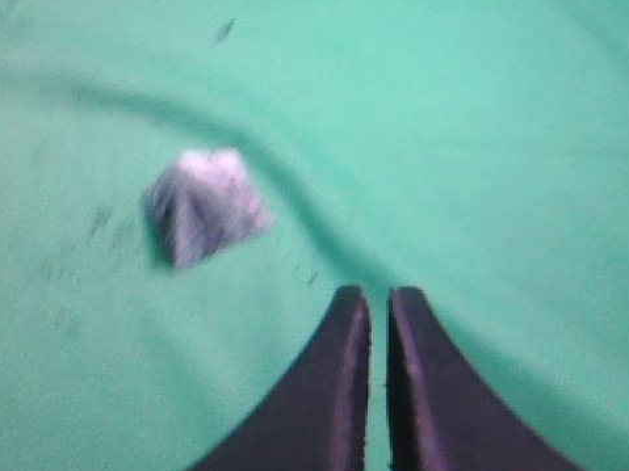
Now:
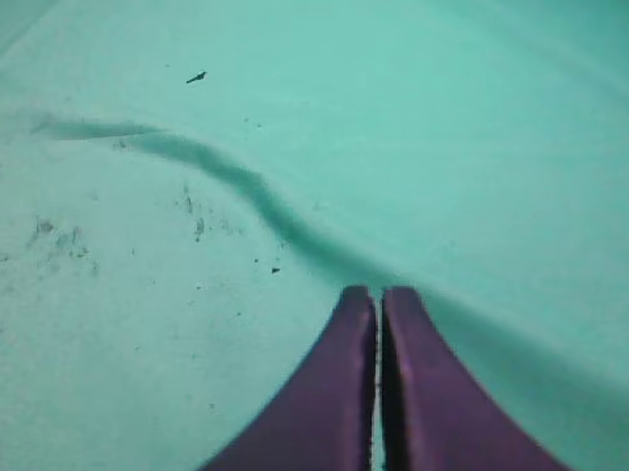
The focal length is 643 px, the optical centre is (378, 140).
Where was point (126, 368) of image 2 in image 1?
[191, 379]
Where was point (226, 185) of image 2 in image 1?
[264, 178]
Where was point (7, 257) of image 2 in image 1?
[72, 254]
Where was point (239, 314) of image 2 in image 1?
[284, 328]
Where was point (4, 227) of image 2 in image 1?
[64, 218]
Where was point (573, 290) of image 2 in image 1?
[578, 321]
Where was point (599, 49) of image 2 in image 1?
out of view
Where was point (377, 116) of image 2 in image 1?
[407, 94]
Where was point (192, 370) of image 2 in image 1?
[247, 385]
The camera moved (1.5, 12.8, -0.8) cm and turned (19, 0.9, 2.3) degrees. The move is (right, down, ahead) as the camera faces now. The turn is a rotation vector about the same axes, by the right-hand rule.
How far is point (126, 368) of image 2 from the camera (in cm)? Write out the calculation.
In image 1: (191, 379)
Lens distortion: small
Without the rotation = (191, 379) rotated by (-19, -0.9, -2.3) degrees = (155, 680)
Shift in y = 680 - 368 = 312 px
Pixels from centre = 680 - 140 = 540 px
Depth = (focal length * move down - pixels from centre * move ahead) / shift = (643 * 12.8 - 540 * (-0.8)) / 312 = (8230.4 - (-432)) / 312 = 8662.4 / 312 = 27.8 cm
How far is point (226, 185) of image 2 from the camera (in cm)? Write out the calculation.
In image 1: (264, 178)
Lens distortion: small
Without the rotation = (264, 178) rotated by (-19, -0.9, -2.3) degrees = (250, 411)
Shift in y = 411 - 185 = 226 px
Pixels from centre = 411 - 140 = 271 px
Depth = (focal length * move down - pixels from centre * move ahead) / shift = (643 * 12.8 - 271 * (-0.8)) / 226 = (8230.4 - (-216.8)) / 226 = 8447.2 / 226 = 37.4 cm
